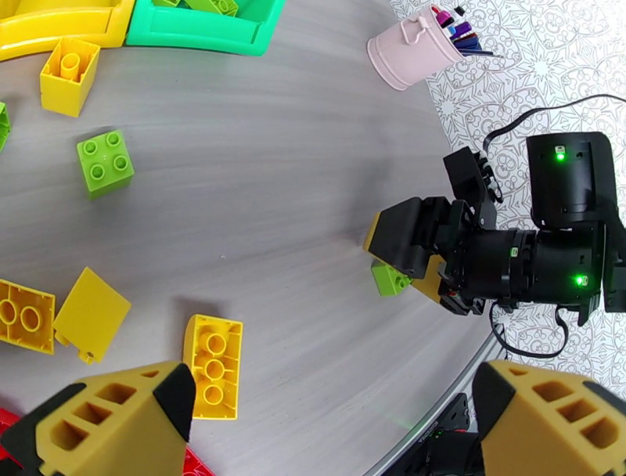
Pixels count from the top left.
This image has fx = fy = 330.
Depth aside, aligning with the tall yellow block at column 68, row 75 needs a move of 14.9 cm left and 10.8 cm up.
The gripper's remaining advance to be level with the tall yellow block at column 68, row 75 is 9.5 cm.
